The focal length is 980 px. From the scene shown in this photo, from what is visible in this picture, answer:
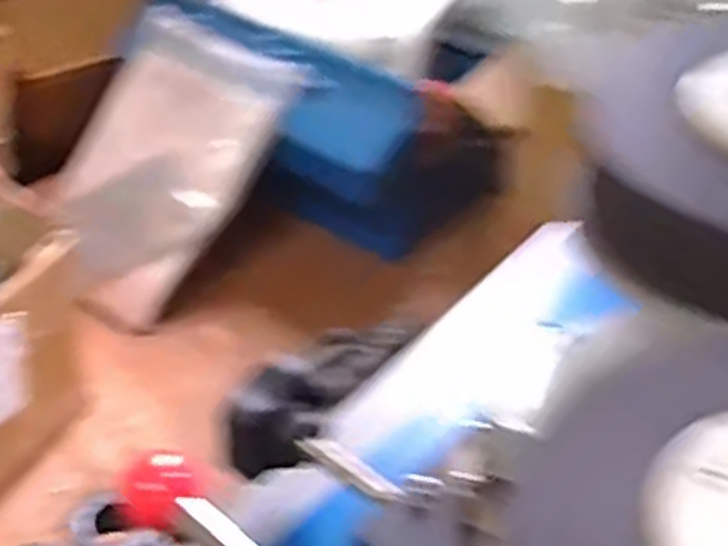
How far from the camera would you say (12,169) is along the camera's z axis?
1.038m

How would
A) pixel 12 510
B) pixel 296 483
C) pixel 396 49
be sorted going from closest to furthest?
pixel 296 483
pixel 12 510
pixel 396 49

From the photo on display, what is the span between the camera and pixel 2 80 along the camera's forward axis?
95.6cm

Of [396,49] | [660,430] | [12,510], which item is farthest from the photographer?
[396,49]

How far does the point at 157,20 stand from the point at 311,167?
0.796 feet

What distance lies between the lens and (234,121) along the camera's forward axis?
36.82 inches

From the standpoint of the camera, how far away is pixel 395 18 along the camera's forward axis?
38.88 inches

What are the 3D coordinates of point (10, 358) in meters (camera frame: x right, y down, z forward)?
(-0.254, 0.061, 0.672)

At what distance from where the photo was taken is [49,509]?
0.730 metres

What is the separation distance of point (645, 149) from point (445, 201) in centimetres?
64.9

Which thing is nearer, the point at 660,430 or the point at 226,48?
the point at 660,430

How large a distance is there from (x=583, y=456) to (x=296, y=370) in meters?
0.241

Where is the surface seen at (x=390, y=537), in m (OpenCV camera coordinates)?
(0.011, 0.111, 0.409)

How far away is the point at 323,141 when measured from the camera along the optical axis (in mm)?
914

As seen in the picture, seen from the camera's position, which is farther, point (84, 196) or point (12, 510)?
point (84, 196)

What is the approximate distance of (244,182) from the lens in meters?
0.919

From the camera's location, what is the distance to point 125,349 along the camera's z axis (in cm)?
86.5

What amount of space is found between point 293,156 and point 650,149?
0.596m

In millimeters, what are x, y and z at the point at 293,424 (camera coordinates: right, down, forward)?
(-34, 73, 467)

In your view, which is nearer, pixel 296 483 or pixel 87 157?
pixel 296 483

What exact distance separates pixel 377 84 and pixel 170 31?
236mm

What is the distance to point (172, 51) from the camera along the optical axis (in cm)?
99.8

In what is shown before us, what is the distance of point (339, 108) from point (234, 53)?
0.143 meters
